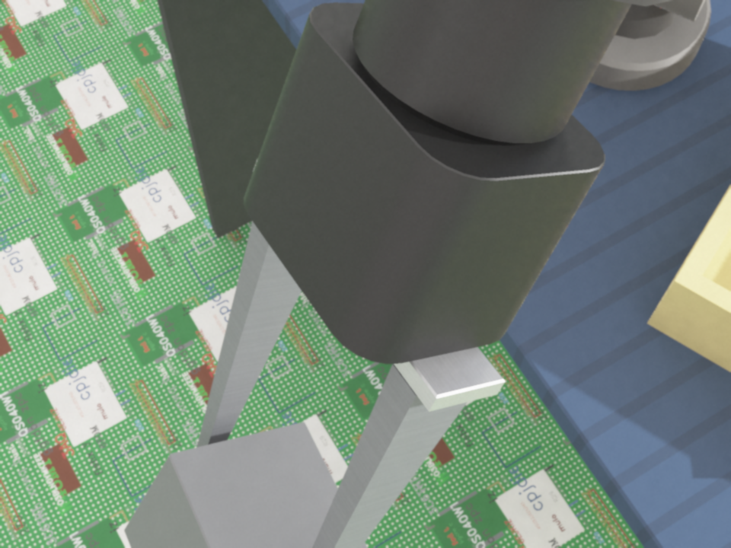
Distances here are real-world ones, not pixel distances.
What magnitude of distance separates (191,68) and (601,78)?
694 mm

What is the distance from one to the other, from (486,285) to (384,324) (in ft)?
0.09

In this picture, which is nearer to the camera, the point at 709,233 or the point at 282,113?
the point at 282,113

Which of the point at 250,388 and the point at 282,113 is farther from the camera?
the point at 250,388

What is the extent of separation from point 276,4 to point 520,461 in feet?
3.23

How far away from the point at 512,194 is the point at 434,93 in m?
0.03

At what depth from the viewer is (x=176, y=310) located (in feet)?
5.92

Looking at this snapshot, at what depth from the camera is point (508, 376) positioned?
1767 mm

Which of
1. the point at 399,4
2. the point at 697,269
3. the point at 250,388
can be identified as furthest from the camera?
the point at 697,269

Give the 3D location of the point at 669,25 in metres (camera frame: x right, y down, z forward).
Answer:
(0.235, -0.192, 0.874)

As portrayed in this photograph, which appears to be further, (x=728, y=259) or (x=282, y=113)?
(x=728, y=259)

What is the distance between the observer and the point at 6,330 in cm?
178.6

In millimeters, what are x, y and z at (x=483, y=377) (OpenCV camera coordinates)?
(30, 27, 292)

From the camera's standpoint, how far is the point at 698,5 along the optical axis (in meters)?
0.79

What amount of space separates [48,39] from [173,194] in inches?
15.59

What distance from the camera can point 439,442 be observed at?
1.72 meters

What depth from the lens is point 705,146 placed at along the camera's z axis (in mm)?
871

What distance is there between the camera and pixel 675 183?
857 mm

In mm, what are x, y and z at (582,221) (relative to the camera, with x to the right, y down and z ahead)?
(162, -39, 843)

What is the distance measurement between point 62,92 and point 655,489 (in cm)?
148.4

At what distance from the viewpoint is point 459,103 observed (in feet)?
0.82

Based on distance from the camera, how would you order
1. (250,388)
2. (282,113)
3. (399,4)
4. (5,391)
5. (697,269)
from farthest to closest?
(5,391) → (697,269) → (250,388) → (282,113) → (399,4)

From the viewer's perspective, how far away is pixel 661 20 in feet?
2.80
